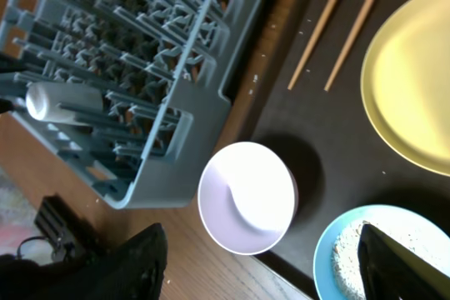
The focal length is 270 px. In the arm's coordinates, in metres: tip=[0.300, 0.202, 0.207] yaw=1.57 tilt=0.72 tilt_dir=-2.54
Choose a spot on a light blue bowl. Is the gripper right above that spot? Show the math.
Light blue bowl: at (393, 217)
Going straight down, the gripper lands at: (343, 212)
Gap right in the image ~ 0.041 m
Gap up in the image ~ -0.003 m
Image right, in the arm's axes = (cos(yaw), sin(yaw)) = (cos(1.57), sin(1.57)) = (0.001, 1.000)
Image up, in the arm's axes = (-sin(yaw), cos(yaw)) = (-1.000, 0.001)
Move = gap right * image right + gap up * image up = 0.041 * (0.001, 1.000) + (-0.003) * (-1.000, 0.001) = (0.003, 0.041) m
New position = tip + move = (0.300, 0.202) + (0.003, 0.041) = (0.303, 0.243) m
Distance to move = sqrt(0.003**2 + 0.041**2) = 0.041 m
Lined up (within 0.02 m)? 0.041 >= 0.02, so no
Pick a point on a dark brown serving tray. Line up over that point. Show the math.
Dark brown serving tray: at (308, 122)
Going straight down, the gripper lands at: (343, 212)
Gap right in the image ~ -0.043 m
Gap up in the image ~ 0.098 m
Image right, in the arm's axes = (cos(yaw), sin(yaw)) = (cos(1.57), sin(1.57)) = (0.001, 1.000)
Image up, in the arm's axes = (-sin(yaw), cos(yaw)) = (-1.000, 0.001)
Move = gap right * image right + gap up * image up = -0.043 * (0.001, 1.000) + 0.098 * (-1.000, 0.001) = (-0.098, -0.043) m
New position = tip + move = (0.300, 0.202) + (-0.098, -0.043) = (0.202, 0.159) m
Distance to move = sqrt((-0.098)**2 + (-0.043)**2) = 0.107 m
Already lined up (within 0.02 m)? 0.107 >= 0.02, so no
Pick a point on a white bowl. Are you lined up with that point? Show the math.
White bowl: at (247, 187)
Going straight down, the gripper lands at: (343, 212)
Gap right in the image ~ -0.122 m
Gap up in the image ~ 0.023 m
Image right, in the arm's axes = (cos(yaw), sin(yaw)) = (cos(1.57), sin(1.57)) = (0.001, 1.000)
Image up, in the arm's axes = (-sin(yaw), cos(yaw)) = (-1.000, 0.001)
Move = gap right * image right + gap up * image up = -0.122 * (0.001, 1.000) + 0.023 * (-1.000, 0.001) = (-0.023, -0.122) m
New position = tip + move = (0.300, 0.202) + (-0.023, -0.122) = (0.277, 0.080) m
Distance to move = sqrt((-0.023)**2 + (-0.122)**2) = 0.124 m
Lined up (within 0.02 m)? 0.124 >= 0.02, so no
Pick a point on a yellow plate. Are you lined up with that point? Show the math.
Yellow plate: at (446, 69)
Going straight down, the gripper lands at: (343, 212)
Gap right in the image ~ 0.094 m
Gap up in the image ~ 0.134 m
Image right, in the arm's axes = (cos(yaw), sin(yaw)) = (cos(1.57), sin(1.57)) = (0.001, 1.000)
Image up, in the arm's axes = (-sin(yaw), cos(yaw)) = (-1.000, 0.001)
Move = gap right * image right + gap up * image up = 0.094 * (0.001, 1.000) + 0.134 * (-1.000, 0.001) = (-0.134, 0.094) m
New position = tip + move = (0.300, 0.202) + (-0.134, 0.094) = (0.166, 0.296) m
Distance to move = sqrt((-0.134)**2 + 0.094**2) = 0.164 m
Lined up (within 0.02 m)? 0.164 >= 0.02, so no
